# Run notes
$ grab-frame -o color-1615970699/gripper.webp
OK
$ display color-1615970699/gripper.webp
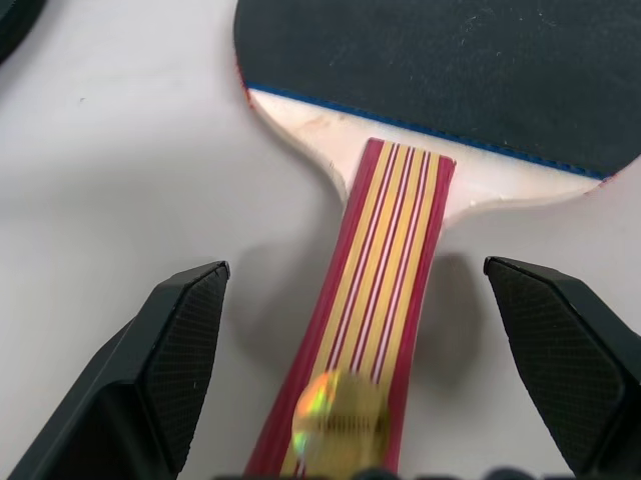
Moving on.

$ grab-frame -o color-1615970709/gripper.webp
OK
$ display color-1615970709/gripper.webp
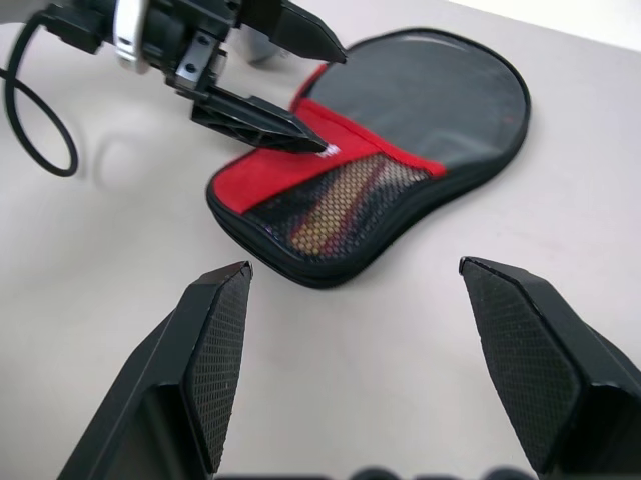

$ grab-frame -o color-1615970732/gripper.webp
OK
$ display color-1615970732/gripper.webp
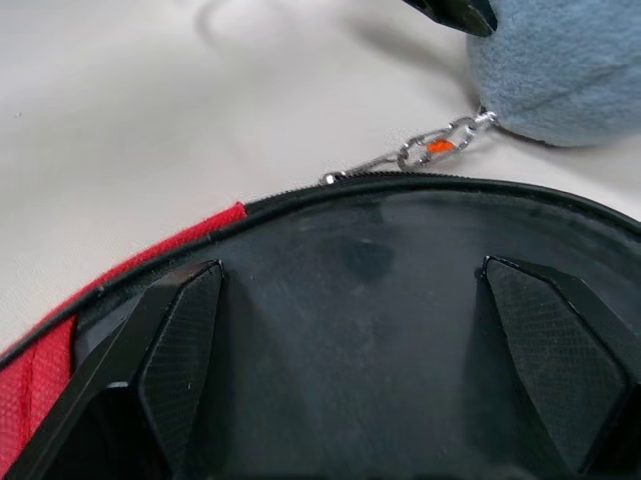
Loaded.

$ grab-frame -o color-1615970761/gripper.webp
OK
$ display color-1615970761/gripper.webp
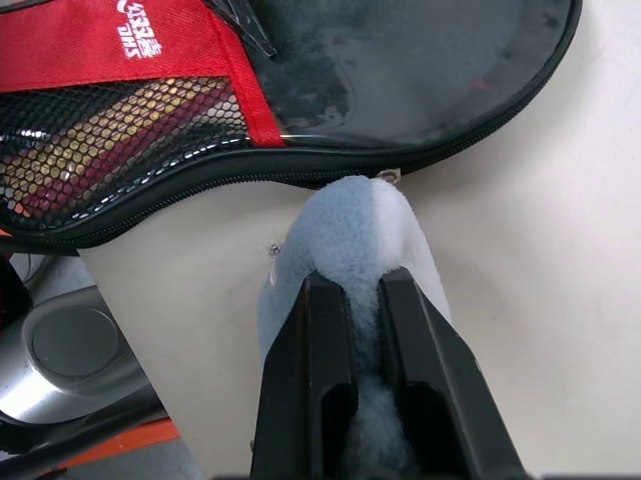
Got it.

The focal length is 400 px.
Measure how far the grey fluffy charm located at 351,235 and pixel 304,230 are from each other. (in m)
Estimated: 0.016 m.

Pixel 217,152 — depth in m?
About 0.140 m from the camera.

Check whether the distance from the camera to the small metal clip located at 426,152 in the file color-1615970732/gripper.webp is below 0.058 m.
no

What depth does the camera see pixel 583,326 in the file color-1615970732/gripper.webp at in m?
Looks like 0.065 m.

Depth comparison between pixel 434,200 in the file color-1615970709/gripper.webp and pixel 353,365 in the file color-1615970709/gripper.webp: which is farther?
That would be pixel 434,200 in the file color-1615970709/gripper.webp.

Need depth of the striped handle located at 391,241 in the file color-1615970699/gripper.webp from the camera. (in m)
That's 0.098 m.

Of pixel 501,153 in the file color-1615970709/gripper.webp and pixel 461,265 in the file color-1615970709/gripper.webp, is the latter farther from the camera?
no

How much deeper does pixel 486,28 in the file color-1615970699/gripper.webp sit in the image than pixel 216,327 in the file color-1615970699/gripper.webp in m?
Looks like 0.044 m.

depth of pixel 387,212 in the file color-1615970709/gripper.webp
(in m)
Around 0.235 m.

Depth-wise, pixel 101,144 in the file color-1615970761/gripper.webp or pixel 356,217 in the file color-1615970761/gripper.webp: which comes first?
Pixel 356,217 in the file color-1615970761/gripper.webp is the nearer one.

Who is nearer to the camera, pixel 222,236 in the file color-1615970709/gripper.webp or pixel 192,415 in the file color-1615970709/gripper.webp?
Looks like pixel 192,415 in the file color-1615970709/gripper.webp.

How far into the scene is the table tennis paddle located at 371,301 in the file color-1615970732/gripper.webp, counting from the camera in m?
0.100 m, roughly.

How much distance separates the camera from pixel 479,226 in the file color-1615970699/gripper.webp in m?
About 0.121 m from the camera.

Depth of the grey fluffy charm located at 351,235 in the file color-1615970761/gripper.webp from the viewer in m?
The grey fluffy charm located at 351,235 in the file color-1615970761/gripper.webp sits about 0.086 m away.

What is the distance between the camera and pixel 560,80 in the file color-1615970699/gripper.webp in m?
0.126 m from the camera.

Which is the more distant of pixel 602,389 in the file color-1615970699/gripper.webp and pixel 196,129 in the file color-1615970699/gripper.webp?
Pixel 196,129 in the file color-1615970699/gripper.webp, I'd say.

